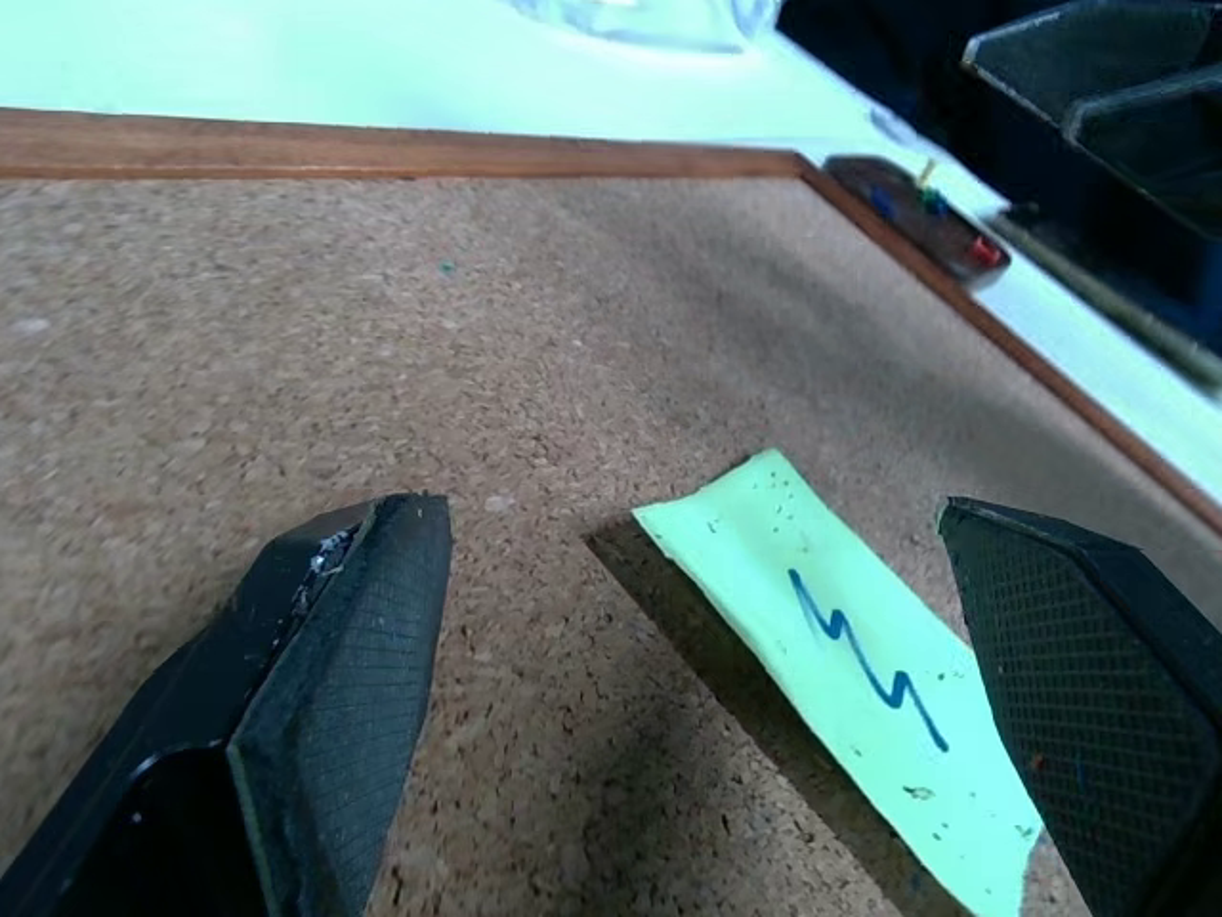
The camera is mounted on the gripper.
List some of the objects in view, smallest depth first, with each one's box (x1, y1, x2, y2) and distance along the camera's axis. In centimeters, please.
1. cork board: [0, 180, 1222, 915], 11.6 cm
2. green paper strip: [634, 451, 1043, 915], 13.2 cm
3. dark tray with pushpins: [823, 157, 1010, 287], 35.4 cm

